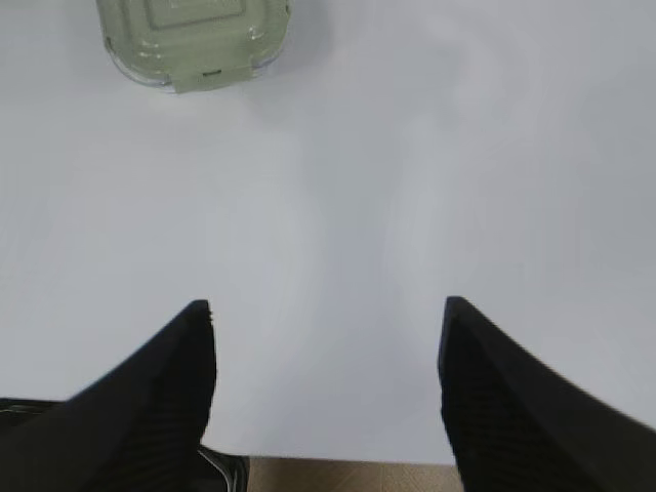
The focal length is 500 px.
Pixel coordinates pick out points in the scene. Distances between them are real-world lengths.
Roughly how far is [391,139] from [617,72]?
0.589 ft

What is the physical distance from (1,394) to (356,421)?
21.5cm

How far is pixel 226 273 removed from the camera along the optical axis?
0.326 m

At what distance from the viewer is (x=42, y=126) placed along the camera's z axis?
330 mm

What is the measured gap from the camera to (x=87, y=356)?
1.020ft

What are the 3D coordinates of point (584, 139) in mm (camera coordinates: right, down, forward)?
(183, -63, 364)

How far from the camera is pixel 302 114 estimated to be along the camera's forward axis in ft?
1.141

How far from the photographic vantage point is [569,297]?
13.59 inches

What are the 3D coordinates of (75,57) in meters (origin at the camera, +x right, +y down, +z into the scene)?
(-0.170, -0.113, 0.339)

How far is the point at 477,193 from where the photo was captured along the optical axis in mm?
351

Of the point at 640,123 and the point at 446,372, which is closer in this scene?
the point at 446,372

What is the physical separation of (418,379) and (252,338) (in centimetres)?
11.1

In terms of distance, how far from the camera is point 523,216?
351 millimetres

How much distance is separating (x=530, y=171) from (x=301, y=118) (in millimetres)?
165

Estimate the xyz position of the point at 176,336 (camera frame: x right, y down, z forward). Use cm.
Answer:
(-2.9, 2.1, 9.7)

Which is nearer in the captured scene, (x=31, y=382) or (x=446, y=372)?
(x=446, y=372)

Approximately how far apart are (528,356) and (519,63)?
1.077ft

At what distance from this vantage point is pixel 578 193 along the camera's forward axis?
358mm

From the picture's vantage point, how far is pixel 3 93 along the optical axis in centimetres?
33.1

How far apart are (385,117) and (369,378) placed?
0.178 meters
